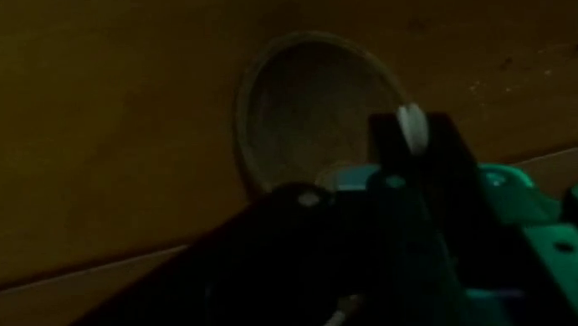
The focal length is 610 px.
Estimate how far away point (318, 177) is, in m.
0.19
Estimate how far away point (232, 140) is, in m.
0.18
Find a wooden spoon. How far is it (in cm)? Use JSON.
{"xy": [306, 112], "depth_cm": 18.6}
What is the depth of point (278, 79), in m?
0.18
